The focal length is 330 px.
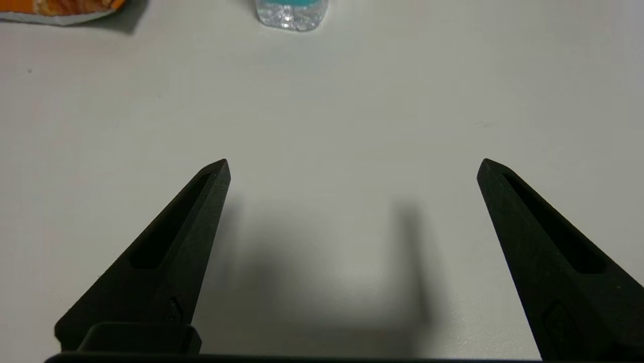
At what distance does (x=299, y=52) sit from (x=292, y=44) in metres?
0.012

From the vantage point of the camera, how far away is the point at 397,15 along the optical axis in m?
0.294

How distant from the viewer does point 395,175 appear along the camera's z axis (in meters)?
0.201

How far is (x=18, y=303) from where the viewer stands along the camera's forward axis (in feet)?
0.522

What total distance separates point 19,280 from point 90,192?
54 mm

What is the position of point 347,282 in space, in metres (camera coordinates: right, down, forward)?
(0.012, 0.050, 0.166)

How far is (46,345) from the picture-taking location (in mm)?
150

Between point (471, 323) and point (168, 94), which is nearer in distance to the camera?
point (471, 323)

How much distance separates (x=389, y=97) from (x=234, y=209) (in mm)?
135

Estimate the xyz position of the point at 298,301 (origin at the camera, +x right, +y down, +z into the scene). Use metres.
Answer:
(-0.013, 0.058, 0.161)

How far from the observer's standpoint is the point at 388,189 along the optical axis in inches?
7.71

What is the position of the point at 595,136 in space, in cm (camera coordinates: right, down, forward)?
(18.5, -3.2, 22.0)

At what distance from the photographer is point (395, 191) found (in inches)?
7.69

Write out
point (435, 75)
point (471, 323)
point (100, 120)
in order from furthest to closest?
point (435, 75) → point (100, 120) → point (471, 323)

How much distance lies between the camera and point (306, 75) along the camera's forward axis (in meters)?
0.249

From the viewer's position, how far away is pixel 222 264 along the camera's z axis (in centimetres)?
17.1

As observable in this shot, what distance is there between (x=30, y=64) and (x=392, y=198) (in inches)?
11.58

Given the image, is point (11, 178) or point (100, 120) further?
point (100, 120)

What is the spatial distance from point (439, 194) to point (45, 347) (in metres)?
0.214

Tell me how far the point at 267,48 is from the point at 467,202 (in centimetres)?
19.4

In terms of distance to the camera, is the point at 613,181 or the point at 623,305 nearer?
the point at 623,305

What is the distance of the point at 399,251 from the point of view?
17.6 cm

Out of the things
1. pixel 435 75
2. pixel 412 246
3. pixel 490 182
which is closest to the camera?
pixel 490 182
